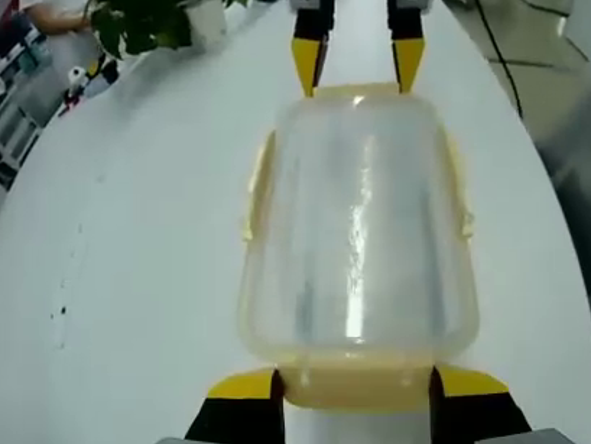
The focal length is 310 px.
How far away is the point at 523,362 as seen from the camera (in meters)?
0.171

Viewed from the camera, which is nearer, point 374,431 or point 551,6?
point 374,431

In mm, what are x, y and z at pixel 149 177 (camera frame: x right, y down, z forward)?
(-203, -60, 386)

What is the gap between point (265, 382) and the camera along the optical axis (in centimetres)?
9.5

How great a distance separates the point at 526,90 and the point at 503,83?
17.4cm

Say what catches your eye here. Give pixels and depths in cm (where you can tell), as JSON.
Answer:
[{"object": "side latches", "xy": [259, 185]}, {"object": "yellow end latch", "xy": [354, 385], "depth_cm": 10.8}, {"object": "white pot", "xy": [207, 20], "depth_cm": 49.5}, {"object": "long white table", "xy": [101, 313], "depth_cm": 29.6}]

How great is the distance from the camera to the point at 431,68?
1.214 ft

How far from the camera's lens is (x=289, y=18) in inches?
22.25

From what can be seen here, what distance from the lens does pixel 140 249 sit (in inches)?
12.76

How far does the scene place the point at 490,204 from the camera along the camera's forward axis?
9.68 inches

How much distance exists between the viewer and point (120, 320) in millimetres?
285

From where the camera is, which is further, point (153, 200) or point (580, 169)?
point (153, 200)

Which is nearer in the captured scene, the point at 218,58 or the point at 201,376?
the point at 201,376

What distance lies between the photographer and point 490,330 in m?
0.193

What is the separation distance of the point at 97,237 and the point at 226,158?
213mm

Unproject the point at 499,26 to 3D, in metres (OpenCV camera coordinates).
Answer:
(1.661, -1.747, 1.823)

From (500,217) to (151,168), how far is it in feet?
1.408

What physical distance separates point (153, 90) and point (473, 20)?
2.669 metres
